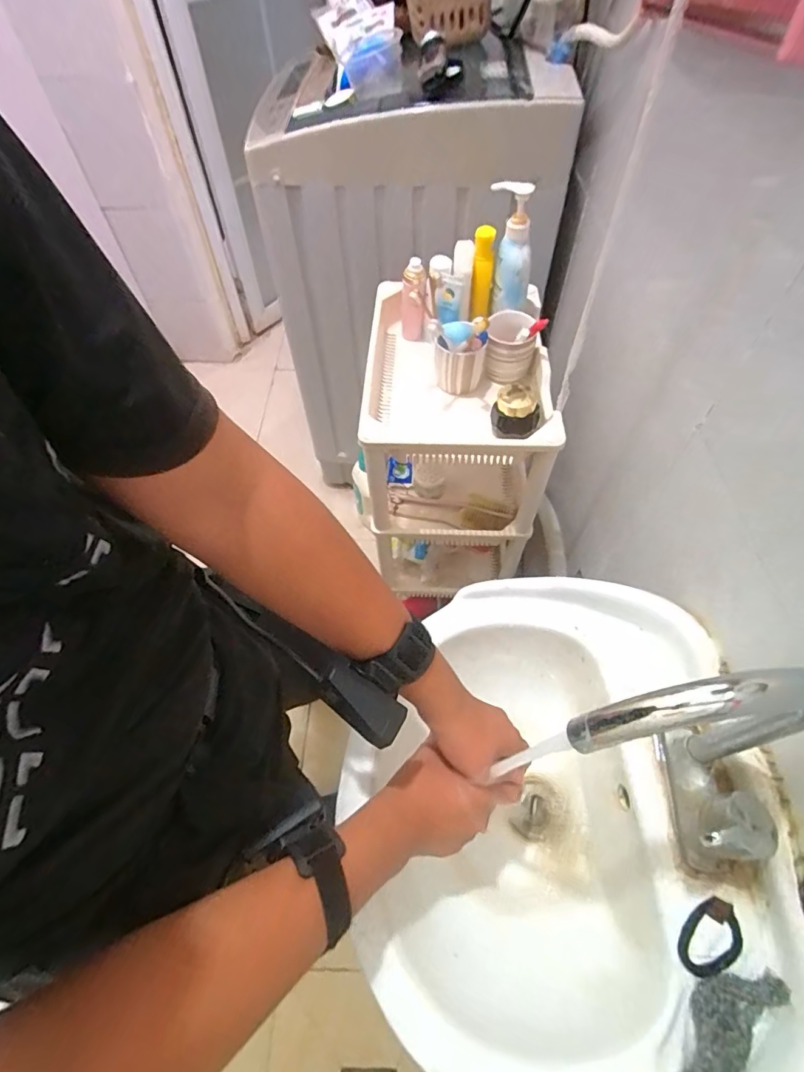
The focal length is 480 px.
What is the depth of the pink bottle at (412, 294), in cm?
83.5
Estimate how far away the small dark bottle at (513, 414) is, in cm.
73.3
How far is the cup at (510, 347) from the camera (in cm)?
79.7
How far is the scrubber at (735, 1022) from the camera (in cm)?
37.0
